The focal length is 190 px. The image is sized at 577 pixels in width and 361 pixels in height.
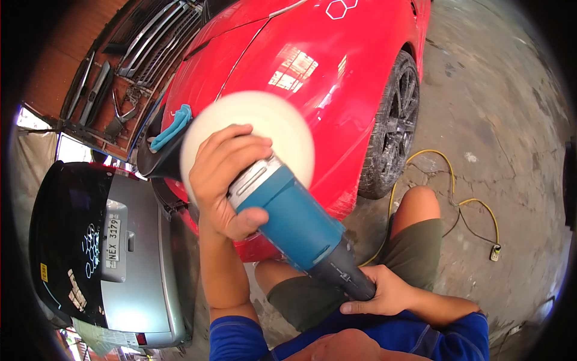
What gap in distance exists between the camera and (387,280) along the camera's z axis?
23.9 centimetres

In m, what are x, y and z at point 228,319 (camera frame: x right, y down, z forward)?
(-0.126, 0.257, 0.266)

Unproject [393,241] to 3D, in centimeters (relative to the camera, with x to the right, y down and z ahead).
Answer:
(28.3, 16.6, 46.4)

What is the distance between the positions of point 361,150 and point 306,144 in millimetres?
178

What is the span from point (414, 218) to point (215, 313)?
53.1cm

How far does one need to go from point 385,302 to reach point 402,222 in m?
0.288

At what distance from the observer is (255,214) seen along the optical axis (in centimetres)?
15.9

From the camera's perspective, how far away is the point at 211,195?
17.8cm

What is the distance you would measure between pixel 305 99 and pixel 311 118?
2.12 inches

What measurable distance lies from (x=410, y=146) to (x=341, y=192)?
0.661 meters

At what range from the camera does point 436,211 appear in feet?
1.303

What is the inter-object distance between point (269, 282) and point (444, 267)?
843 millimetres

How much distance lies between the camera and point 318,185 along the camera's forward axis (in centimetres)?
43.4

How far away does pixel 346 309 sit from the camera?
0.752 ft

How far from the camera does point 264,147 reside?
0.663 ft

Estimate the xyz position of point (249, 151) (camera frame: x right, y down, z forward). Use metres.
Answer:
(-0.048, -0.034, 0.188)

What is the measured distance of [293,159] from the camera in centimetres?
31.4

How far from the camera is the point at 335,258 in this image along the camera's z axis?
21.5 cm
